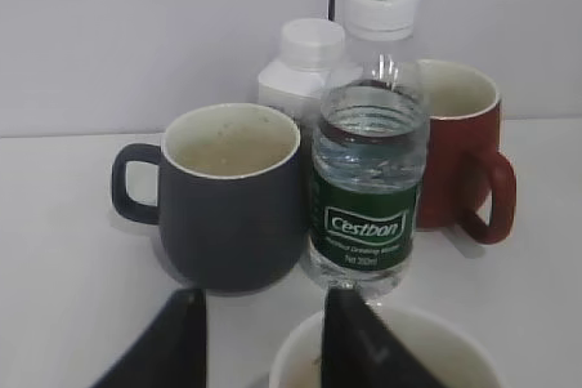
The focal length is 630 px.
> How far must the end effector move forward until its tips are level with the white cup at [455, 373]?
about 0.093 m
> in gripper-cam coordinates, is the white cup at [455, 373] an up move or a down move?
down
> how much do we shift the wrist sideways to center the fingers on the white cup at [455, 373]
right 0.074 m
